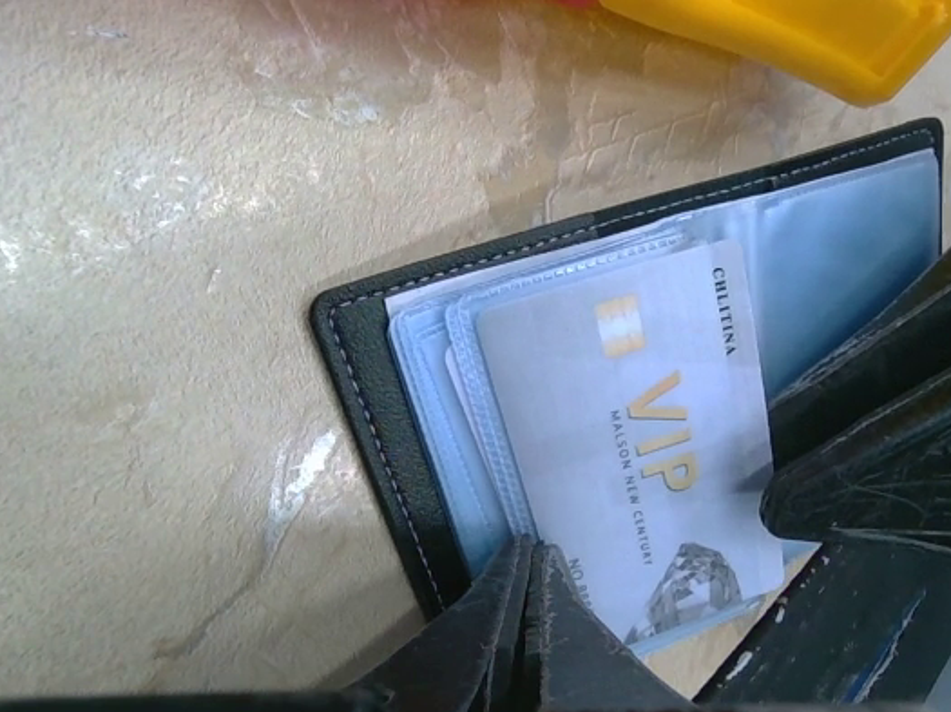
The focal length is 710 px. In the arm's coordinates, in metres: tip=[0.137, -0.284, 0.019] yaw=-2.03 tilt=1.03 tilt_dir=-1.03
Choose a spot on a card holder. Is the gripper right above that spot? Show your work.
Card holder: pixel (350, 316)
Spot straight below the gripper: (505, 551)
Offset right in the picture ≈ -0.039 m
Offset up in the picture ≈ 0.048 m
Picture right, in the arm's axes = (cos(yaw), sin(yaw)) = (cos(-2.03), sin(-2.03)) = (-0.443, -0.896)
Picture up, in the arm's axes = (-sin(yaw), cos(yaw)) = (0.896, -0.443)
Move = offset right * picture right + offset up * picture up = -0.039 * (-0.443, -0.896) + 0.048 * (0.896, -0.443) = (0.060, 0.014) m
New position = tip + move = (0.137, -0.284) + (0.060, 0.014) = (0.197, -0.270) m
Length of the move = sqrt(0.060^2 + 0.014^2) = 0.062 m
Lined up (within 0.02 m)? 0.062 >= 0.02, so no
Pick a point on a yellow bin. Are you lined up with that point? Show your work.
Yellow bin: pixel (857, 49)
Spot straight below the gripper: (505, 551)
Offset right in the picture ≈ 0.084 m
Offset up in the picture ≈ 0.124 m
Picture right, in the arm's axes = (cos(yaw), sin(yaw)) = (cos(-2.03), sin(-2.03)) = (-0.443, -0.896)
Picture up, in the arm's axes = (-sin(yaw), cos(yaw)) = (0.896, -0.443)
Move = offset right * picture right + offset up * picture up = 0.084 * (-0.443, -0.896) + 0.124 * (0.896, -0.443) = (0.074, -0.130) m
New position = tip + move = (0.137, -0.284) + (0.074, -0.130) = (0.211, -0.414) m
Length of the move = sqrt(0.074^2 + (-0.130)^2) = 0.150 m
Lined up (within 0.02 m)? 0.150 >= 0.02, so no
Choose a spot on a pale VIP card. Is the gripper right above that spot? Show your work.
Pale VIP card: pixel (624, 372)
Spot straight below the gripper: (505, 551)
Offset right in the picture ≈ 0.008 m
Offset up in the picture ≈ 0.038 m
Picture right, in the arm's axes = (cos(yaw), sin(yaw)) = (cos(-2.03), sin(-2.03)) = (-0.443, -0.896)
Picture up, in the arm's axes = (-sin(yaw), cos(yaw)) = (0.896, -0.443)
Move = offset right * picture right + offset up * picture up = 0.008 * (-0.443, -0.896) + 0.038 * (0.896, -0.443) = (0.031, -0.024) m
New position = tip + move = (0.137, -0.284) + (0.031, -0.024) = (0.168, -0.308) m
Length of the move = sqrt(0.031^2 + (-0.024)^2) = 0.039 m
Lined up (within 0.02 m)? 0.039 >= 0.02, so no
